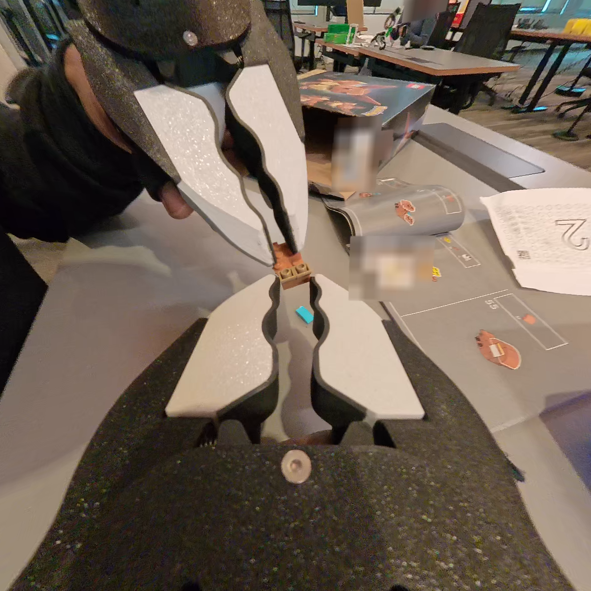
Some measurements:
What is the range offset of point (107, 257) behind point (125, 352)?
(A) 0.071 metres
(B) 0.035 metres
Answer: (A)
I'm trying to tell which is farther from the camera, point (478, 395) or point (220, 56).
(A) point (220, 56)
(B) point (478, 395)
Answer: (B)
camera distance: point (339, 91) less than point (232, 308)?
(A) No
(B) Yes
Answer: (A)
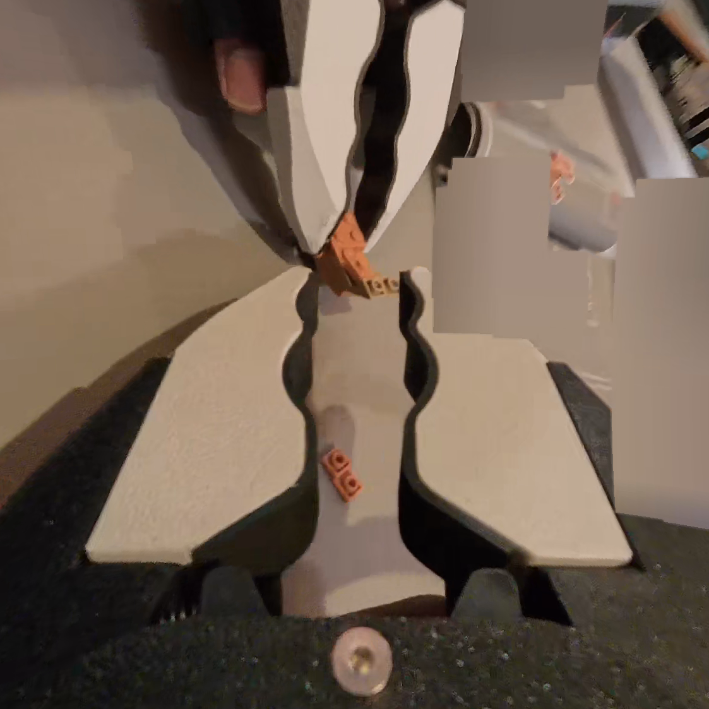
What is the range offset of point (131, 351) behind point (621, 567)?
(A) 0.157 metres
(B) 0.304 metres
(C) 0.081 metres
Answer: (C)
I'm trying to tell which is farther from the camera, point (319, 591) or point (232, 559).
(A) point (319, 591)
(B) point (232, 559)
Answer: (A)
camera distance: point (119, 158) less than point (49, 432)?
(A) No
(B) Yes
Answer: (A)
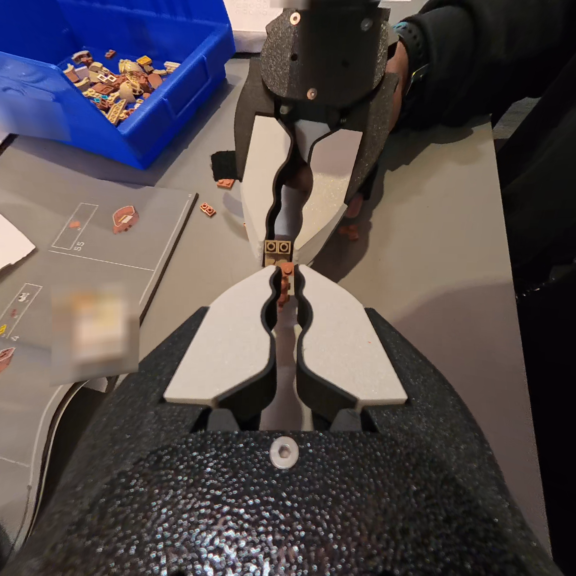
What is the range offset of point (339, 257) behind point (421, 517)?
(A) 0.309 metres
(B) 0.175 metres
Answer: (B)
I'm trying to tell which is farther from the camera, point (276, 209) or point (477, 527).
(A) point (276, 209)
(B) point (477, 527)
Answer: (A)
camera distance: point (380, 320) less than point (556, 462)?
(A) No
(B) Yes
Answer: (B)
